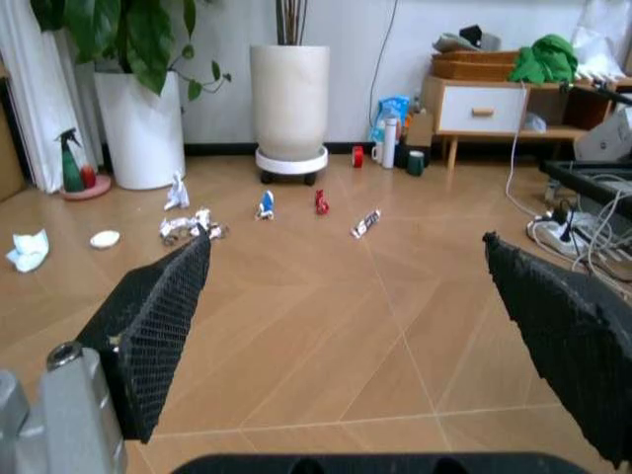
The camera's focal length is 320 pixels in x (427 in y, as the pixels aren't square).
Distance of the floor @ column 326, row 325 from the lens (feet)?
2.8ft.
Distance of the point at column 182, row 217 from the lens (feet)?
4.4ft.
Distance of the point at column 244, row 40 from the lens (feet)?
6.0ft.
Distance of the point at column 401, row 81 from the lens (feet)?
6.4ft.
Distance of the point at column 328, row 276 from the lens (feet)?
3.3ft.
